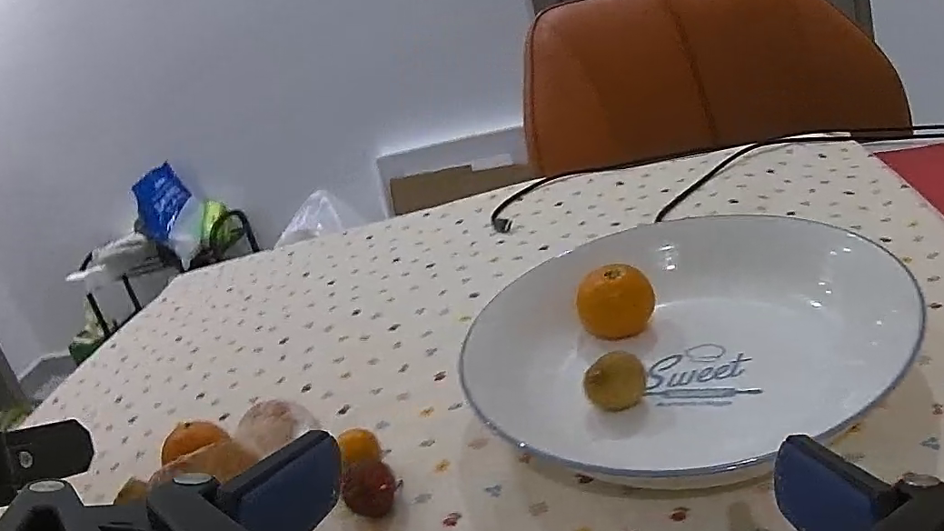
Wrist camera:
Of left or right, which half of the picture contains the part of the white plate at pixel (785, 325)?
right
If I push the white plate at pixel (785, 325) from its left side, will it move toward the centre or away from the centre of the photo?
away from the centre
